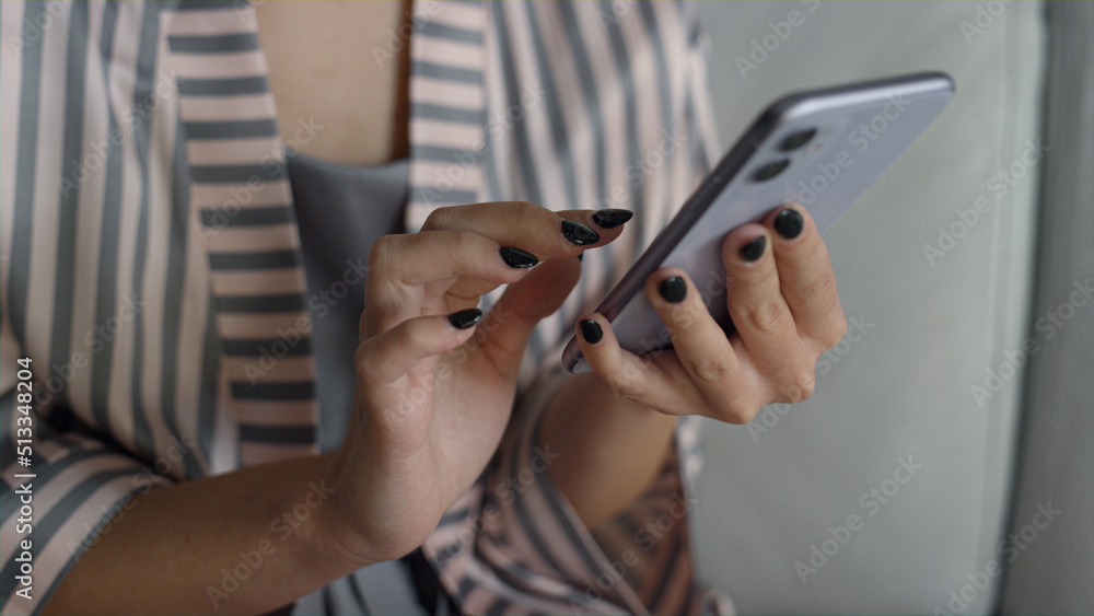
Q1. Which sits closer to the camera, the spot at (x=1, y=28) or the spot at (x=493, y=220), in this frame?
A1. the spot at (x=493, y=220)

Q2. How much distance separates the camera from the smartphone at pixel (x=772, y=177)?
A2. 11.5 in

Q3. What's the camera depth reading for the spot at (x=662, y=272)?
A3. 12.2 in

Q4. Distance of the spot at (x=728, y=240) from the lens?
A4. 12.0 in

